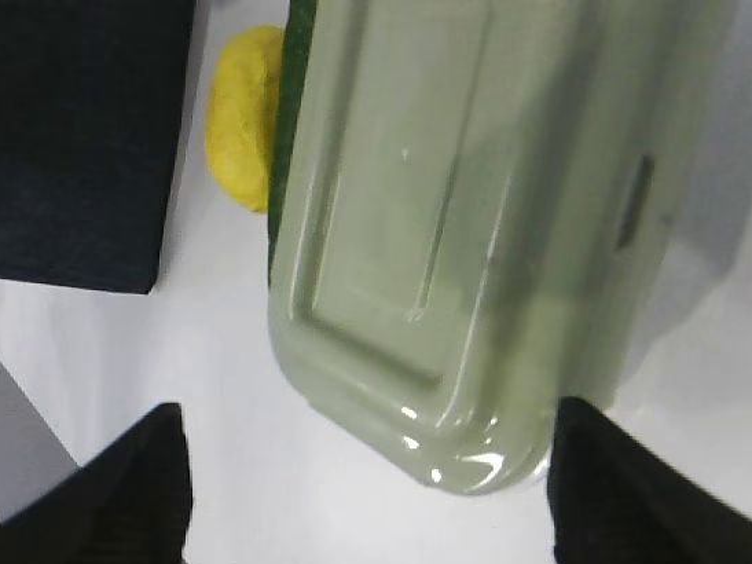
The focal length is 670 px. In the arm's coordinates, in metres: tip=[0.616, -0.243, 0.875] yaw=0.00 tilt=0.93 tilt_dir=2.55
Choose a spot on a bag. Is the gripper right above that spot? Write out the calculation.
Bag: pixel (55, 95)
Spot straight below the gripper: (477, 428)
Gap right in the picture: about -0.233 m
Gap up in the picture: about 0.129 m
Picture right, in the arm's axes = (cos(yaw), sin(yaw)) = (cos(0.00), sin(0.00)) = (1.000, 0.000)
Picture up, in the arm's axes = (-sin(yaw), cos(yaw)) = (0.000, 1.000)
Move = gap right * picture right + gap up * picture up = -0.233 * (1.000, 0.000) + 0.129 * (0.000, 1.000) = (-0.233, 0.129) m
New position = tip + move = (0.616, -0.243) + (-0.233, 0.129) = (0.383, -0.114) m
Distance to move = sqrt((-0.233)^2 + 0.129^2) = 0.266 m
Lined up (within 0.02 m)? 0.266 >= 0.02, so no
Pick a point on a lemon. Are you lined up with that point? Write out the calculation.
Lemon: pixel (245, 96)
Spot straight below the gripper: (477, 428)
Gap right in the picture: about -0.119 m
Gap up in the picture: about 0.106 m
Picture right, in the arm's axes = (cos(yaw), sin(yaw)) = (cos(0.00), sin(0.00)) = (1.000, 0.000)
Picture up, in the arm's axes = (-sin(yaw), cos(yaw)) = (0.000, 1.000)
Move = gap right * picture right + gap up * picture up = -0.119 * (1.000, 0.000) + 0.106 * (0.000, 1.000) = (-0.119, 0.106) m
New position = tip + move = (0.616, -0.243) + (-0.119, 0.106) = (0.497, -0.137) m
Distance to move = sqrt((-0.119)^2 + 0.106^2) = 0.159 m
Lined up (within 0.02 m)? 0.159 >= 0.02, so no
